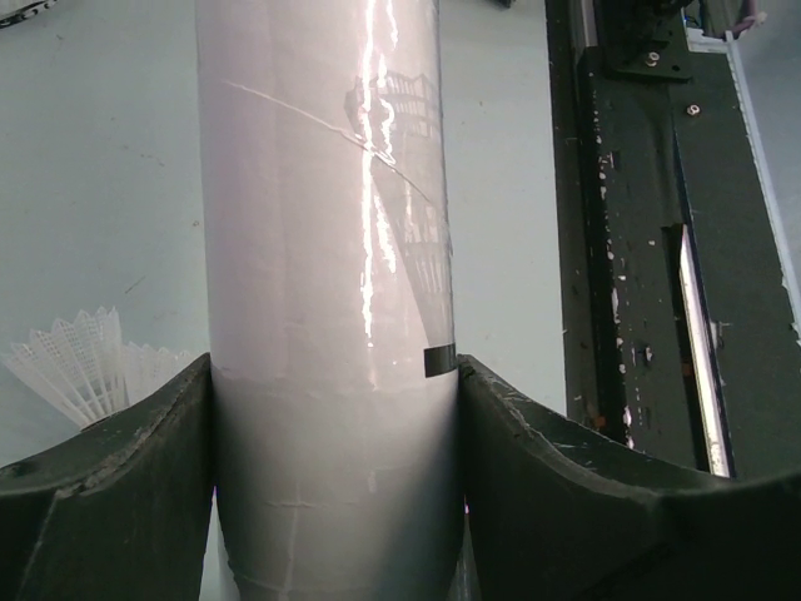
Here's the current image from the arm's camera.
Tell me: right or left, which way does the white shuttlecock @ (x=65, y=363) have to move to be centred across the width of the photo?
right
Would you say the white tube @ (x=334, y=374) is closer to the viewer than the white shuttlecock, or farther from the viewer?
closer
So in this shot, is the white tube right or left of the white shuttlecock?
right
